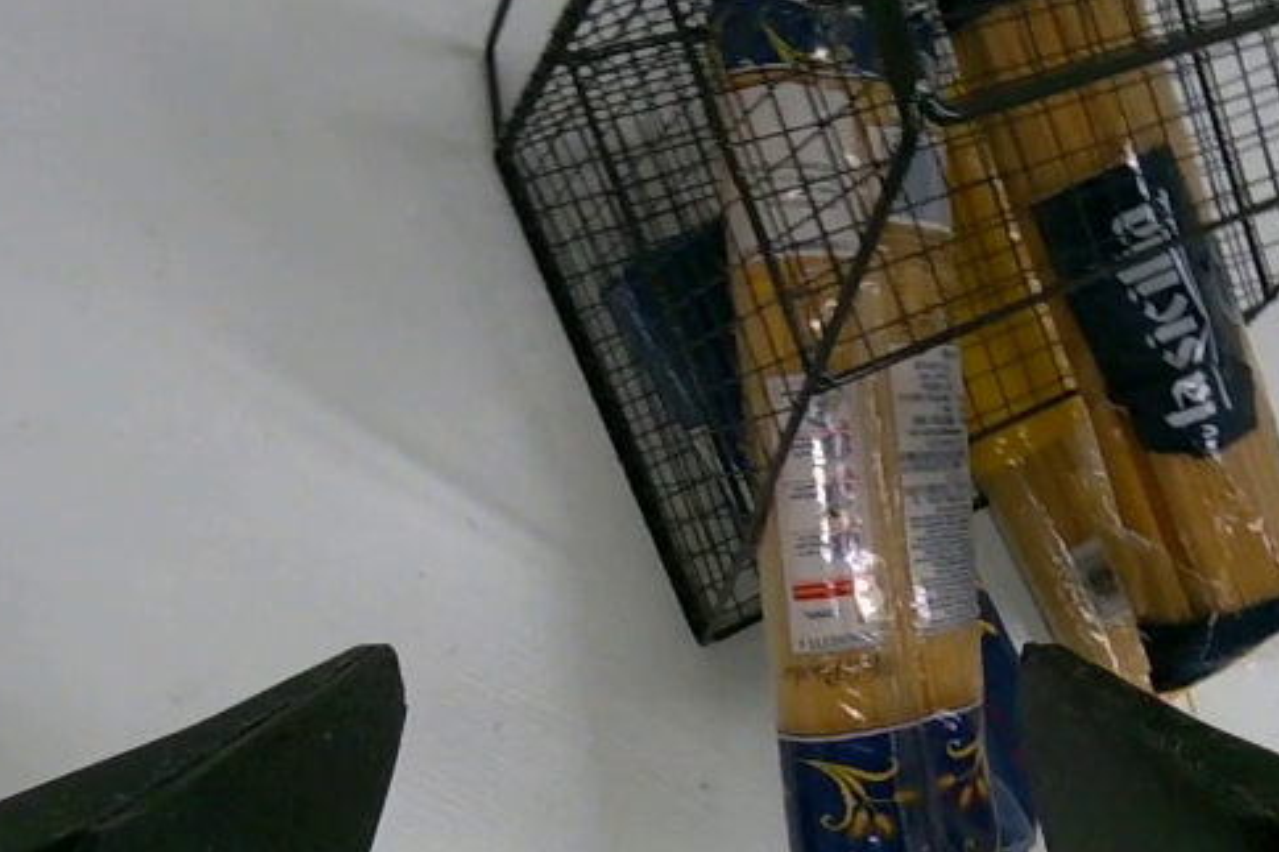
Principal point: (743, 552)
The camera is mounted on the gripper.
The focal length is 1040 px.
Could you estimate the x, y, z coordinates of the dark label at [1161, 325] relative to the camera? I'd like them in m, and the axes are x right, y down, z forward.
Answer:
(0.137, -0.074, 0.337)
